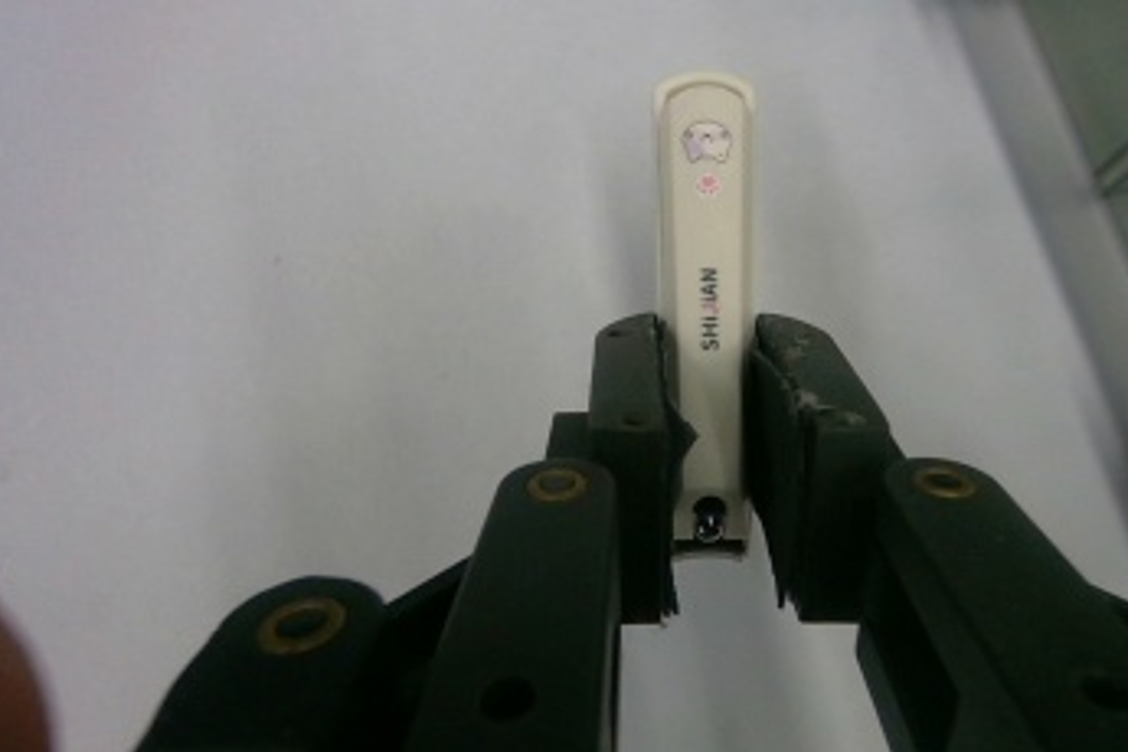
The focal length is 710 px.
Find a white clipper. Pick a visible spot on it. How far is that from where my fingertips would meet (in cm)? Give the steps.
Where the fingertips would meet: at (712, 433), depth ≈ 11.2 cm
White clipper: at (701, 106), depth ≈ 8.9 cm
Ahead = object depth − fingertip depth = 8.9 − 11.2 = -2.3 cm
Right of the fingertips ≈ -0.3 cm
Down from the fingertips ≈ -4.2 cm
Total distance = √(ahead² + right² + down²) = √((-2.3)² + (-0.3)² + (-4.2)²) = 4.8 cm
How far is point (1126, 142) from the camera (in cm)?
12.2
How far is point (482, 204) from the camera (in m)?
0.143
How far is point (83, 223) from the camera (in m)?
0.149
